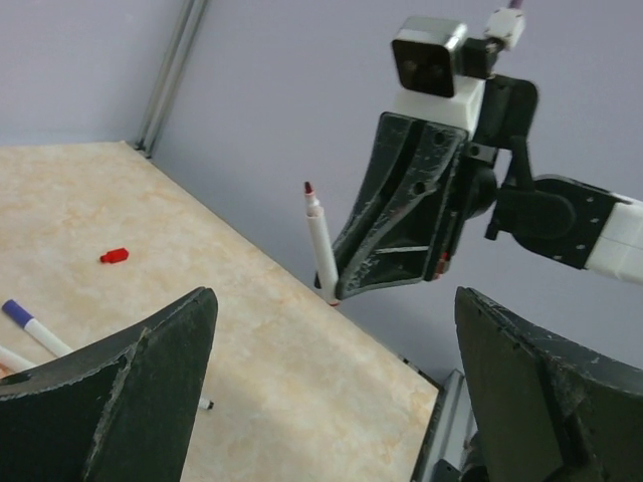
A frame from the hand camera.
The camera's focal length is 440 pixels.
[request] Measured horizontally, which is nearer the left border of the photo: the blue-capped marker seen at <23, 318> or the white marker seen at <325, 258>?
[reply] the blue-capped marker
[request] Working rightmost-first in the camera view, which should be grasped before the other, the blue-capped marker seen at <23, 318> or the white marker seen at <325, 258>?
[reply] the white marker
